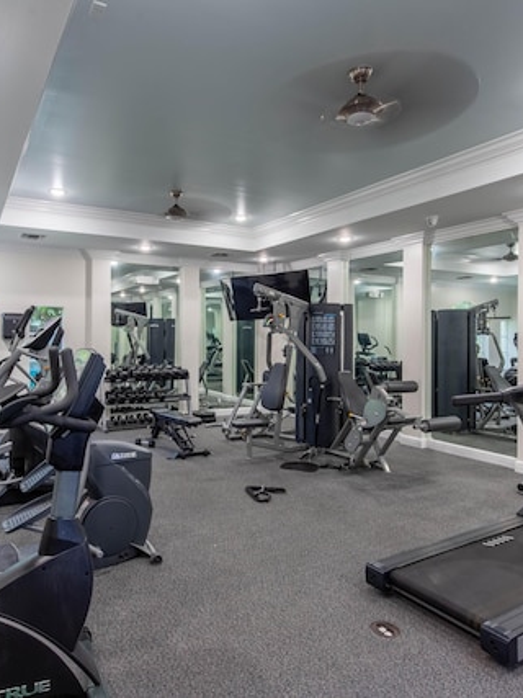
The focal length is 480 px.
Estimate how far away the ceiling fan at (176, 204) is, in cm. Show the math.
Opposite edges: (175, 188), (175, 219)
Real span ≈ 35.3 cm
Span in the image = 219 - 188 = 31 px
Distance = focal length × real span / span in the image = 480 × 35.3 / 31 = 546.6 cm
